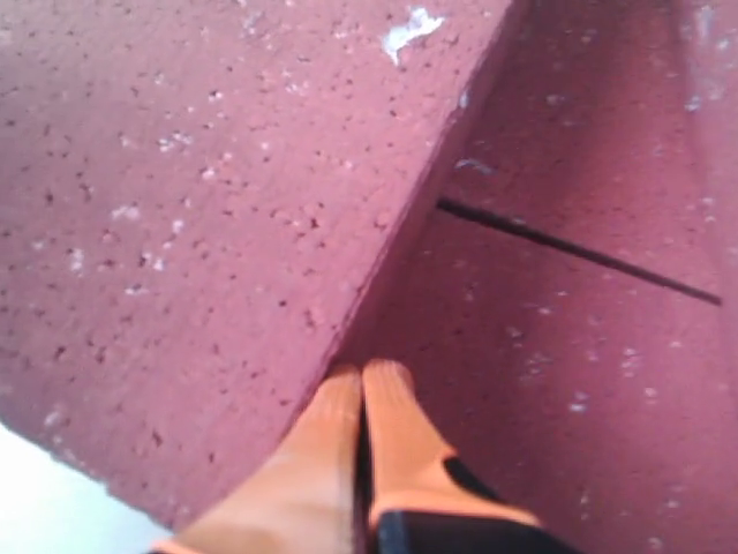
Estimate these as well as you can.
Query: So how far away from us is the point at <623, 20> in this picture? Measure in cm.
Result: 20.4 cm
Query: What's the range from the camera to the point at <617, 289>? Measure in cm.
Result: 18.2 cm
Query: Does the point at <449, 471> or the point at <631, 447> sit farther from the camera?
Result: The point at <631, 447>
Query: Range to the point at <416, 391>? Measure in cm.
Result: 18.2 cm
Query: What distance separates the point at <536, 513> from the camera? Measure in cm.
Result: 17.0 cm
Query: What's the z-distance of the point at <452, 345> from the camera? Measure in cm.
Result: 18.4 cm
